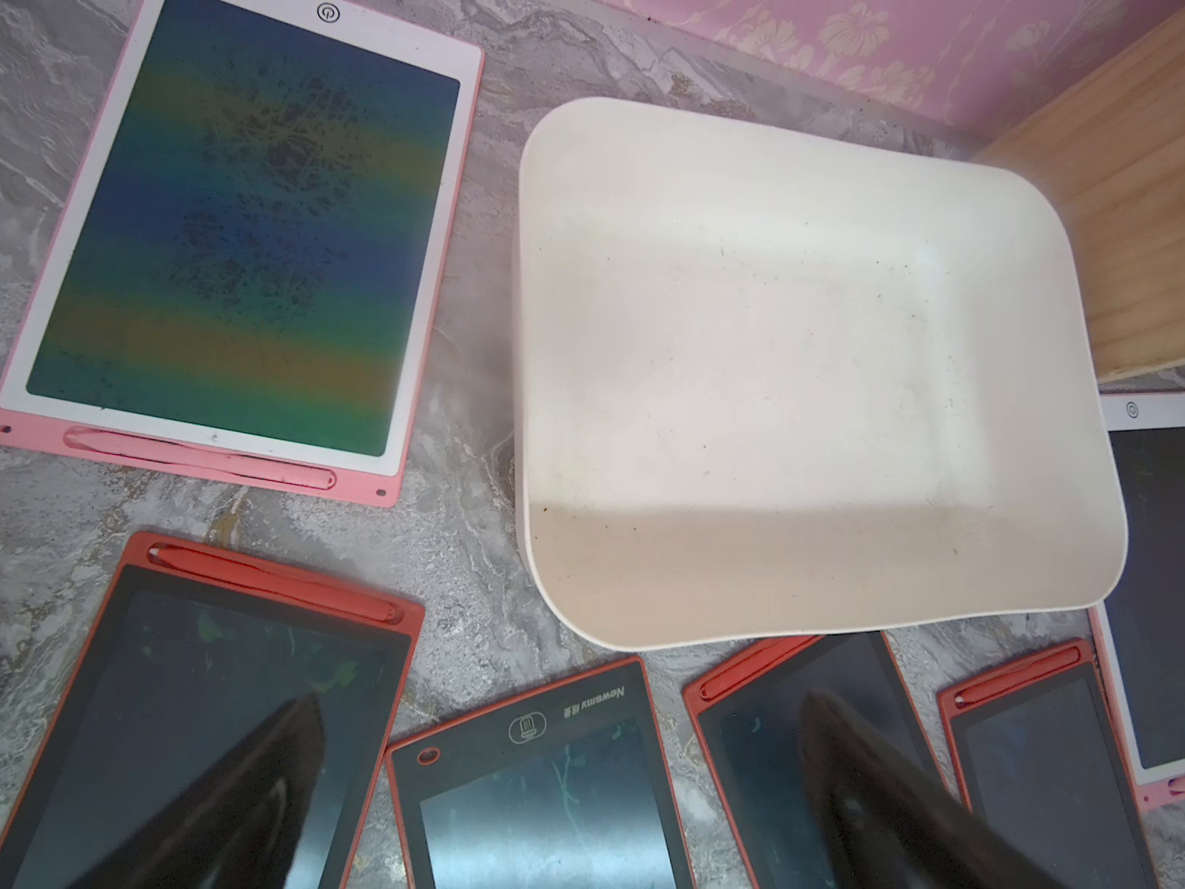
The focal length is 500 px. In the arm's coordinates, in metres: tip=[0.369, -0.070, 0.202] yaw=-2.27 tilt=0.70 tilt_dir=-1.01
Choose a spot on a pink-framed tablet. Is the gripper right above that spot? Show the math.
Pink-framed tablet: at (222, 341)
Spot straight below the gripper: (473, 604)
Offset right in the image ≈ -0.136 m
Offset up in the image ≈ 0.129 m
Image right, in the arm's axes = (cos(yaw), sin(yaw)) = (cos(-2.27), sin(-2.27)) = (-0.644, -0.765)
Image up, in the arm's axes = (-sin(yaw), cos(yaw)) = (0.765, -0.644)
Move = offset right × image right + offset up × image up = -0.136 × (-0.644, -0.765) + 0.129 × (0.765, -0.644) = (0.186, 0.021) m
Goal = tip + move = (0.369, -0.070) + (0.186, 0.021) = (0.555, -0.049) m
Distance to move = √(0.186² + 0.021²) = 0.187 m
Lined up (within 0.02 m)? 0.187 ≥ 0.02, so no
